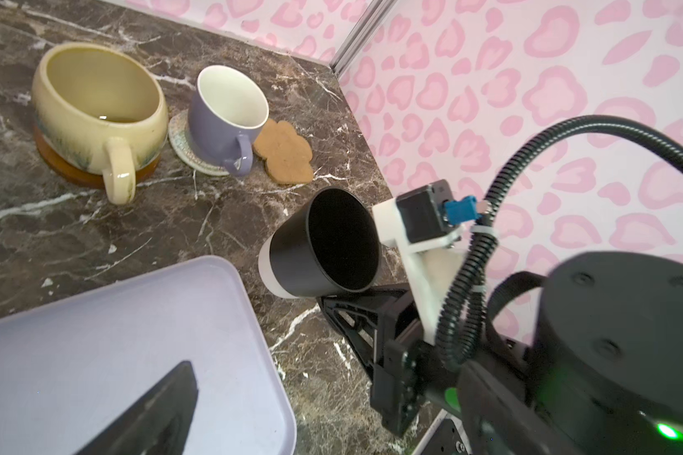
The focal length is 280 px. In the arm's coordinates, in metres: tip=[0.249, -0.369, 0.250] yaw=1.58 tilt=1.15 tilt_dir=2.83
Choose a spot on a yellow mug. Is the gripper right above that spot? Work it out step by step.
Yellow mug: pixel (99, 102)
Where the gripper would land: (169, 403)
Error right in the image ~ -0.144 m
Error up in the image ~ 0.247 m
Image right, in the arm's axes = (cos(yaw), sin(yaw)) = (cos(1.58), sin(1.58)) = (-0.009, 1.000)
Image up, in the arm's axes = (-sin(yaw), cos(yaw)) = (-1.000, -0.009)
Move = error right * image right + error up * image up = -0.144 * (-0.009, 1.000) + 0.247 * (-1.000, -0.009) = (-0.246, -0.146) m
Goal = tip + move = (0.249, -0.369) + (-0.246, -0.146) = (0.003, -0.515) m
Distance to move = sqrt((-0.246)**2 + (-0.146)**2) = 0.286 m
Lined up (within 0.02 m)? 0.286 >= 0.02, so no
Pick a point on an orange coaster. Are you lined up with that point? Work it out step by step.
Orange coaster: pixel (88, 180)
Where the gripper would land: (169, 403)
Error right in the image ~ -0.127 m
Error up in the image ~ 0.179 m
Image right, in the arm's axes = (cos(yaw), sin(yaw)) = (cos(1.58), sin(1.58)) = (-0.009, 1.000)
Image up, in the arm's axes = (-sin(yaw), cos(yaw)) = (-1.000, -0.009)
Move = error right * image right + error up * image up = -0.127 * (-0.009, 1.000) + 0.179 * (-1.000, -0.009) = (-0.178, -0.129) m
Goal = tip + move = (0.249, -0.369) + (-0.178, -0.129) = (0.071, -0.498) m
Distance to move = sqrt((-0.178)**2 + (-0.129)**2) = 0.220 m
Lined up (within 0.02 m)? 0.220 >= 0.02, so no
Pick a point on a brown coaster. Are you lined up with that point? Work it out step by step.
Brown coaster: pixel (278, 145)
Where the gripper would land: (169, 403)
Error right in the image ~ 0.071 m
Error up in the image ~ 0.345 m
Image right, in the arm's axes = (cos(yaw), sin(yaw)) = (cos(1.58), sin(1.58)) = (-0.009, 1.000)
Image up, in the arm's axes = (-sin(yaw), cos(yaw)) = (-1.000, -0.009)
Move = error right * image right + error up * image up = 0.071 * (-0.009, 1.000) + 0.345 * (-1.000, -0.009) = (-0.346, 0.068) m
Goal = tip + move = (0.249, -0.369) + (-0.346, 0.068) = (-0.097, -0.301) m
Distance to move = sqrt((-0.346)**2 + 0.068**2) = 0.353 m
Lined up (within 0.02 m)? 0.353 >= 0.02, so no
